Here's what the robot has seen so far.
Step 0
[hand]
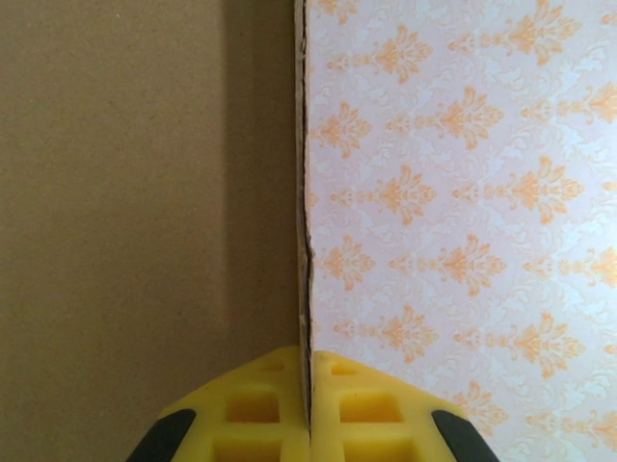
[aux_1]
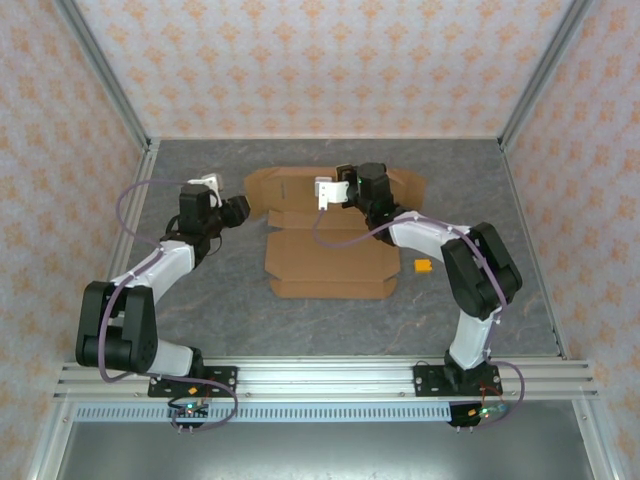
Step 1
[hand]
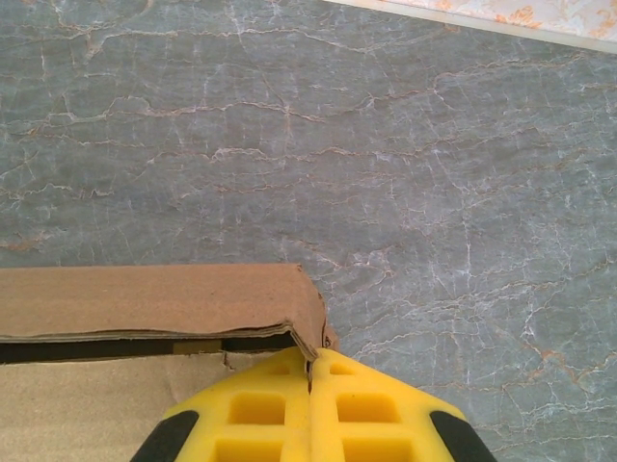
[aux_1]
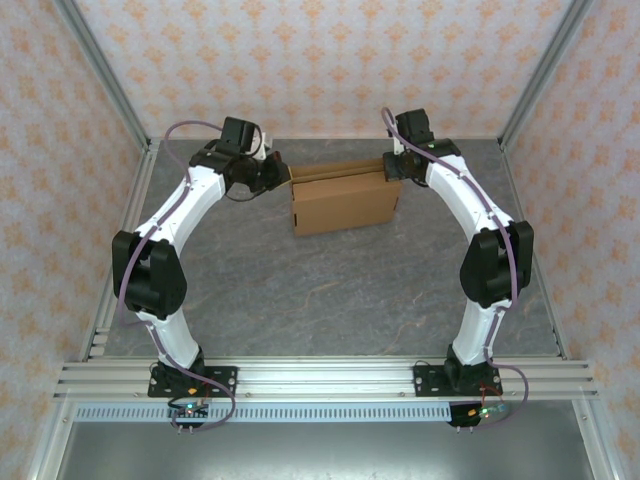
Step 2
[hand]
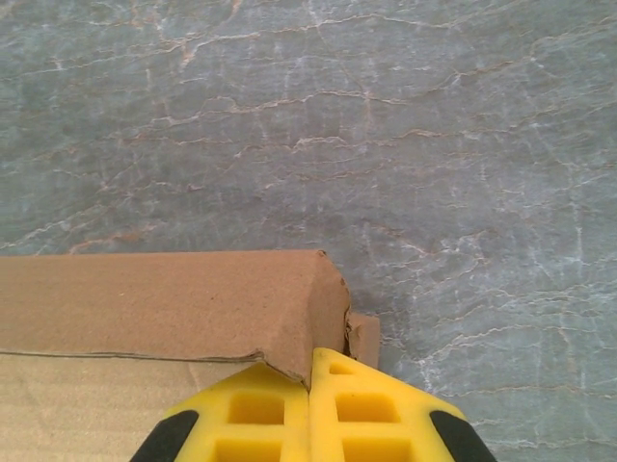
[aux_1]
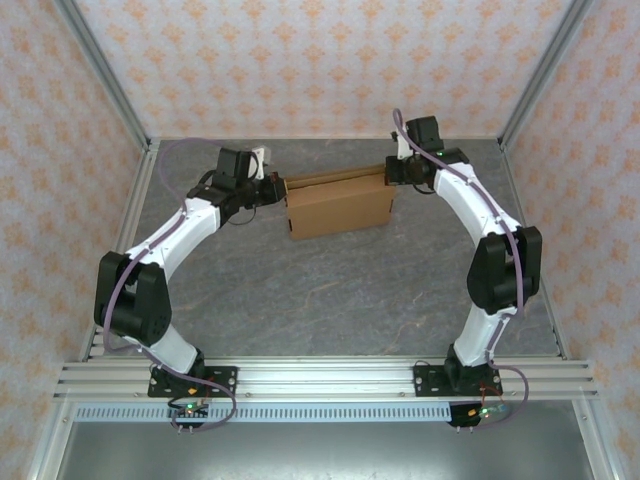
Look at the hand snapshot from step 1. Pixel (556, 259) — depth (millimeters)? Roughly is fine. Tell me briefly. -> I'd estimate 284 millimetres.
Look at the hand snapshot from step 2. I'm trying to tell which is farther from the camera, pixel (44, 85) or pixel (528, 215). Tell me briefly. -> pixel (44, 85)
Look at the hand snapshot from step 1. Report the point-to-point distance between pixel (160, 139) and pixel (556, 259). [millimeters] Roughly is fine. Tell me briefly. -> ~317 millimetres
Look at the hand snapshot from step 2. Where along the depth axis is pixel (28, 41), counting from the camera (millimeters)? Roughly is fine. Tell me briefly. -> Around 377 millimetres.
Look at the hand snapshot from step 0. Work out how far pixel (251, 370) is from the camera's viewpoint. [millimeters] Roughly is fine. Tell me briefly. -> Approximately 78 millimetres.
